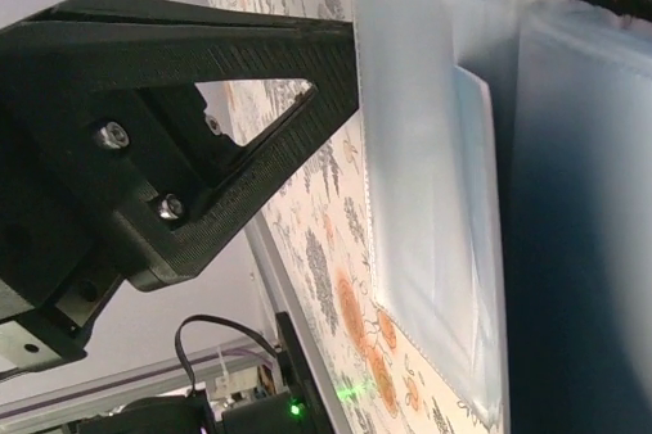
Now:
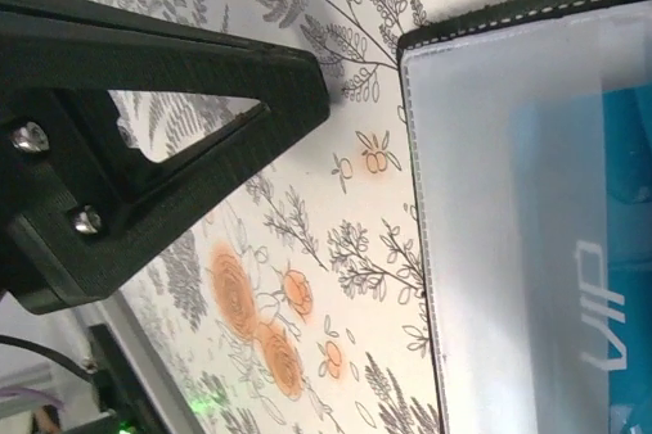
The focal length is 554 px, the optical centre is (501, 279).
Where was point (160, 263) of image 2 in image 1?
[309, 274]
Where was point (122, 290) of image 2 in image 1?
[294, 288]
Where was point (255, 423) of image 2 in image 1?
[373, 425]
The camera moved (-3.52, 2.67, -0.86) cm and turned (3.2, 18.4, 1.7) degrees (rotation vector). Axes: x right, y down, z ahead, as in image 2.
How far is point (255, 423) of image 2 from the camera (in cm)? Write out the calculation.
Match in image 1: (373, 425)
Lens distortion: small
Corrected for the turn = (373, 425) rotated by (-3.2, -18.4, -1.7) degrees = (164, 490)
Parallax in x = 164 - 255 = -91 px
Pixels from centre = 164 - 501 = -337 px
Depth = (focal length × move right - pixels from centre × move ahead) / parallax = (554 × (-3.52) - (-337) × (-0.86)) / (-91) = (-1950.08 - 289.82) / (-91) = -2239.9 / (-91) = 24.6 cm
